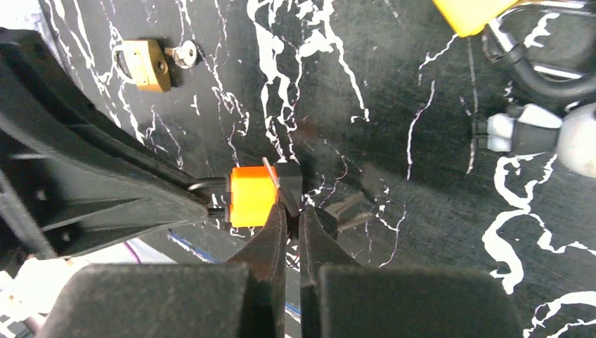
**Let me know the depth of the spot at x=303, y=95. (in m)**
0.174m

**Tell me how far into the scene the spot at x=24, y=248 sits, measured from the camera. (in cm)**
14.7cm

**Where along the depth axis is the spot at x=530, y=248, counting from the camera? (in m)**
0.149m

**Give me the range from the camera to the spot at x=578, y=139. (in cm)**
10.2cm

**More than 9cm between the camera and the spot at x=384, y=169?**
yes

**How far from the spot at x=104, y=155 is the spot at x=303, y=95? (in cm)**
10.7cm

